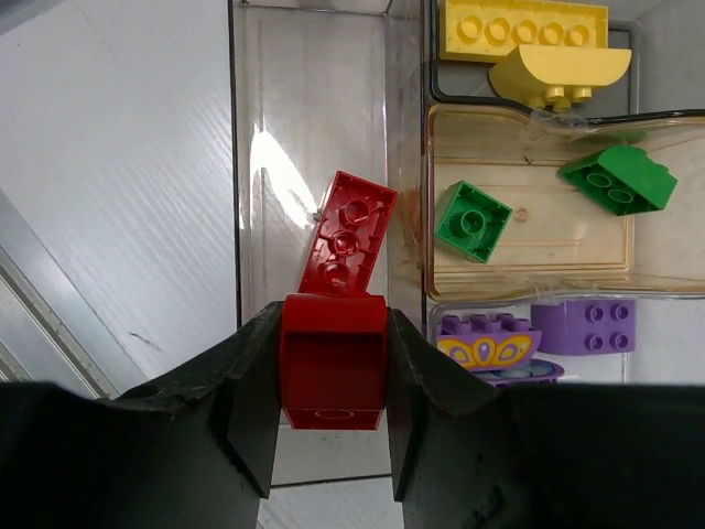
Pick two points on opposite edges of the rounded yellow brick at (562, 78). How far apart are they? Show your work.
True size ≈ 6.3 cm
Edge pixels: (489, 76), (617, 81)
Size in pixels = √((617 − 489)² + (81 − 76)²) = 128 px
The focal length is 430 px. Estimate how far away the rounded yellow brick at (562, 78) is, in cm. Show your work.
Distance = focal length × true size ÷ size in pixels = 430 × 6.3 ÷ 128 = 21.2 cm
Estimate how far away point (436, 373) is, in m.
0.088
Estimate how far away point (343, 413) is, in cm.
12.8
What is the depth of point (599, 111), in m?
0.255
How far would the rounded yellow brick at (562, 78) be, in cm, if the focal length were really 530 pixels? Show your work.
Distance = focal length × true size ÷ size in pixels = 530 × 6.3 ÷ 128 = 26.1 cm
